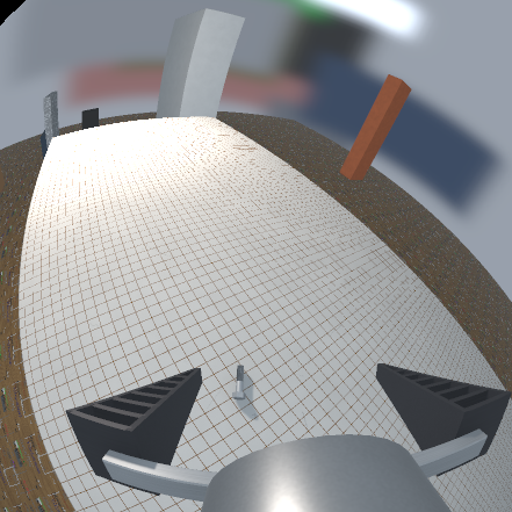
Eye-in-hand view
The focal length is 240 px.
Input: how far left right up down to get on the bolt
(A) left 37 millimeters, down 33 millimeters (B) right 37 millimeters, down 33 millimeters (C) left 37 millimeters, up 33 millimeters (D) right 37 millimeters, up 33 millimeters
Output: A
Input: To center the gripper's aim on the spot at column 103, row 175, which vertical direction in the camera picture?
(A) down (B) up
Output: B
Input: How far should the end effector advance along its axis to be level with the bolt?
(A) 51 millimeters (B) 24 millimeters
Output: A
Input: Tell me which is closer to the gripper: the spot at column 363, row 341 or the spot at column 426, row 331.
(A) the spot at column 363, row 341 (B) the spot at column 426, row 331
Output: A
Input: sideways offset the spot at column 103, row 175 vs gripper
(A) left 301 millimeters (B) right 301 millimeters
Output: A
